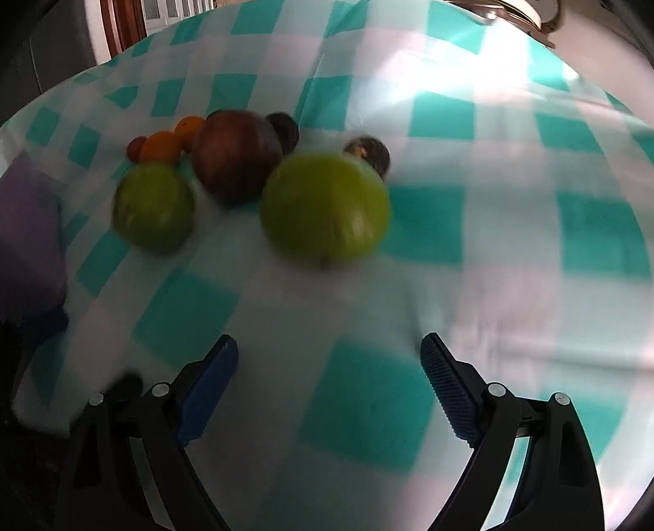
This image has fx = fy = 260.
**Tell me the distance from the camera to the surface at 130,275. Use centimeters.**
12.5cm from the camera.

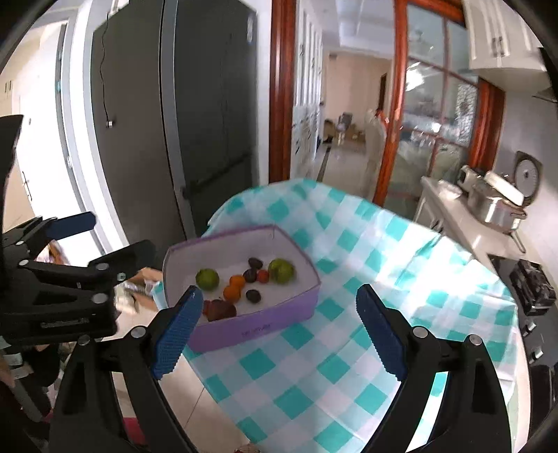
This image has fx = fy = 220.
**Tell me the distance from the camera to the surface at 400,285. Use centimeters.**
53.5cm from the camera.

